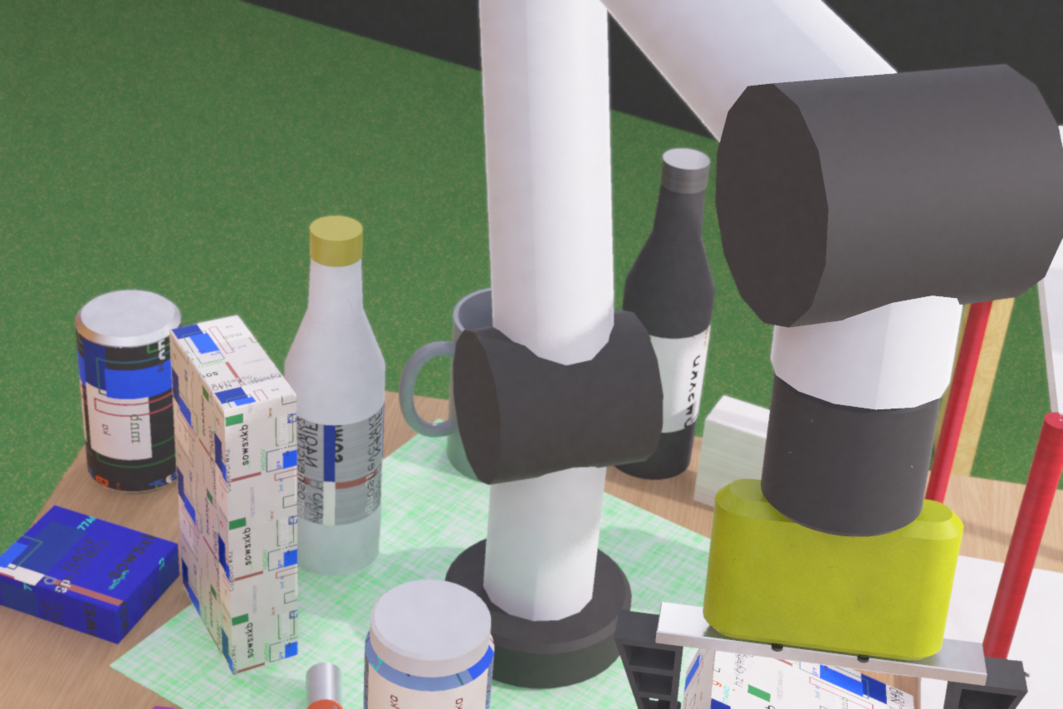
Q: How far away does the bottle at [674, 306] sit from the point where this was shot (cm)? Round it.
A: 112 cm.
Q: Find the depth of the jar at [428, 649]. I need it in cm. Round it.
A: 85 cm.
Q: When you look at this photo, can you tell me which of the two, the box at [237, 491] or the point at [75, 107], is positioned farther away from the camera that took it?
A: The point at [75, 107].
